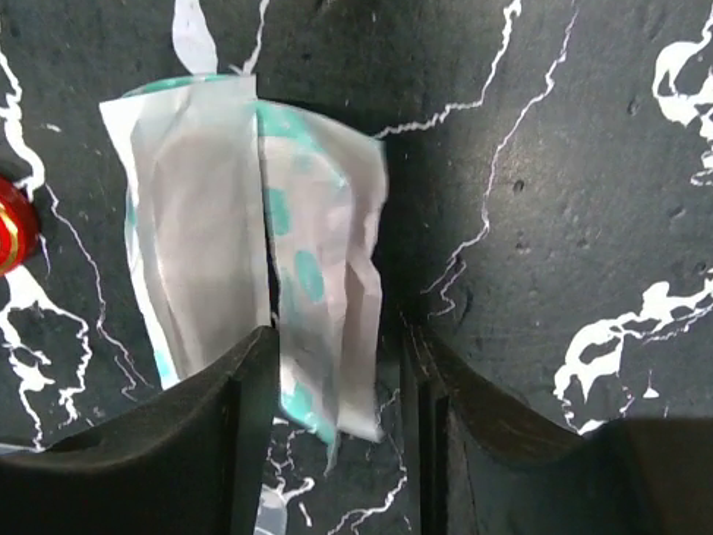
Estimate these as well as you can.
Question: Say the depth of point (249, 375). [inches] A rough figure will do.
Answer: 4 inches

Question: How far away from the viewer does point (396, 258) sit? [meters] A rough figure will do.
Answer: 0.14 meters

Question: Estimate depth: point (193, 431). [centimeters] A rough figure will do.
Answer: 8 centimeters

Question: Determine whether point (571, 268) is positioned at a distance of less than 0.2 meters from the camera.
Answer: yes

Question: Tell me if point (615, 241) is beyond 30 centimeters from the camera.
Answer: no

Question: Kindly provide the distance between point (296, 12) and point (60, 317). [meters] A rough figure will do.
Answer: 0.10 meters

